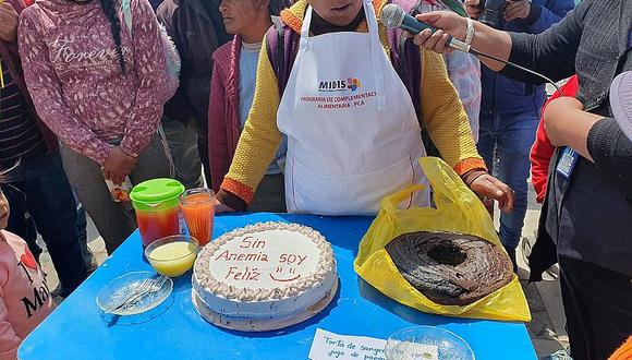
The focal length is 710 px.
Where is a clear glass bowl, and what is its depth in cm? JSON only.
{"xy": [133, 290], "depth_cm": 141.4}
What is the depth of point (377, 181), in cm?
161.3
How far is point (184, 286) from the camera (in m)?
1.433
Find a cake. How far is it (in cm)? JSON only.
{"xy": [264, 277], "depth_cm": 133.6}
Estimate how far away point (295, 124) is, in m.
1.618
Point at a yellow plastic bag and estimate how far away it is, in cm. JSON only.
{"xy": [439, 218], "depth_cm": 152.3}
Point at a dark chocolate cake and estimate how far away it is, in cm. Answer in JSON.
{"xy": [450, 265], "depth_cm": 136.0}
